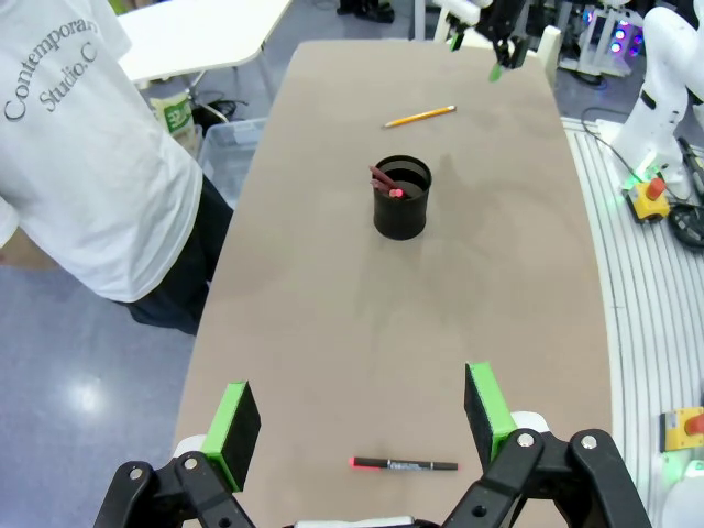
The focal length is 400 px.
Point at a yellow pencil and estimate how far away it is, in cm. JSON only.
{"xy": [446, 109], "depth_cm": 72.1}
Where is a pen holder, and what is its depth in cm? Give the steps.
Pixel: (399, 217)
Endpoints: (394, 239), (406, 155)
Size in the image = √((406 - 394)² + (239 - 155)²) = 85 px
True size ≈ 12.5 cm
Depth = focal length × true size / size in the image = 400 × 12.5 / 85 = 58.8 cm
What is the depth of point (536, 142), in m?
0.678
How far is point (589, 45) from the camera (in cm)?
199.0
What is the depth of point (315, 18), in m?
2.573
